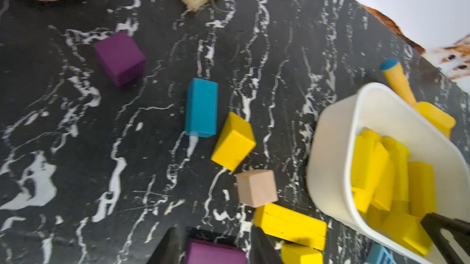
**Question:** In tool terms, how much left/right and up/down until the tool tip points at the purple block at (215, 262)?
A) left 0.001 meters, then down 0.097 meters
B) left 0.001 meters, then up 0.097 meters
**Answer:** A

**Question:** find the forward offset of the purple block at (215, 262) from the fingertips along the tool axis
A) 0.074 meters
B) 0.197 meters
C) 0.046 meters
D) 0.121 meters
**Answer:** C

